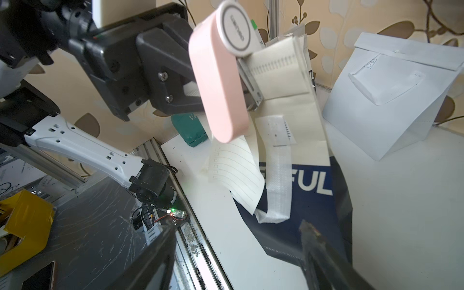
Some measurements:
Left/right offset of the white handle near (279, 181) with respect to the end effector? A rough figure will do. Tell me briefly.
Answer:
Around 4 cm to the right.
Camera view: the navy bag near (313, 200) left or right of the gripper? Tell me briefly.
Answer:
I'm going with right.
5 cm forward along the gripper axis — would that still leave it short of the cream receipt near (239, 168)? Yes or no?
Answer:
Yes
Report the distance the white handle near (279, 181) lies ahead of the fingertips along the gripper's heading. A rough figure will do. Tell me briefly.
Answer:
It's 6 cm.
